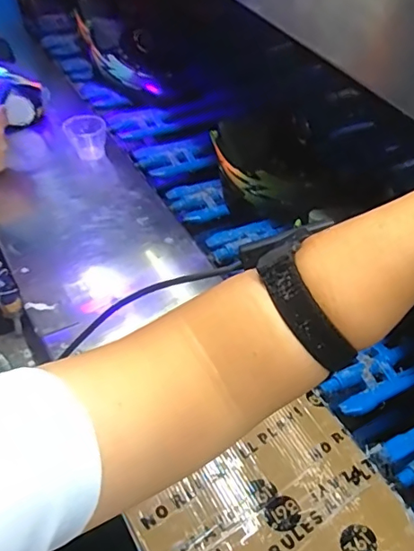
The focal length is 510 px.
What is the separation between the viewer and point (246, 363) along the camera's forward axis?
0.922ft

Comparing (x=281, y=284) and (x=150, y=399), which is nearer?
(x=150, y=399)

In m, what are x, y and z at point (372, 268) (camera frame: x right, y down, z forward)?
(0.092, -0.002, 0.272)

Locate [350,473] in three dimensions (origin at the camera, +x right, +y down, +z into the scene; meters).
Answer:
(0.145, 0.201, 0.473)

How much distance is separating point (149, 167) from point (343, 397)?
0.567 m

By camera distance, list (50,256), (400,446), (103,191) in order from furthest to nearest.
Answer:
(103,191) > (50,256) > (400,446)

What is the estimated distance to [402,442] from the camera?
0.539 metres

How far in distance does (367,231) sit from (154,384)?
14.2cm

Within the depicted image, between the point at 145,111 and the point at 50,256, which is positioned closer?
the point at 50,256

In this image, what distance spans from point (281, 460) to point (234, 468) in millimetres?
48

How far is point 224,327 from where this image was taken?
284mm

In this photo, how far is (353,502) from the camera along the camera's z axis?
0.450 meters

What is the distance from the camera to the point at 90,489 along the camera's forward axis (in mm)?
221

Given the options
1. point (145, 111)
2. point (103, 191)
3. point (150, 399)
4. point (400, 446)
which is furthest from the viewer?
point (145, 111)

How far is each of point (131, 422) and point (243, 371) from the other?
70 mm

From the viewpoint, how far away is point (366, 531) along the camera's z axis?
0.429m

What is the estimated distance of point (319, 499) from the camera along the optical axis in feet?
1.503

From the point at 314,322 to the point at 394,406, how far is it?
584mm

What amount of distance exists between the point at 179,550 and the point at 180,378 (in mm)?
263

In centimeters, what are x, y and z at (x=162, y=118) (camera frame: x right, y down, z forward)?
(-7.6, -30.0, 111.5)

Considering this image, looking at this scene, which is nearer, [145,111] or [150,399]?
[150,399]

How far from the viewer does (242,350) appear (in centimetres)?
28.1

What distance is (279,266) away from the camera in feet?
0.938
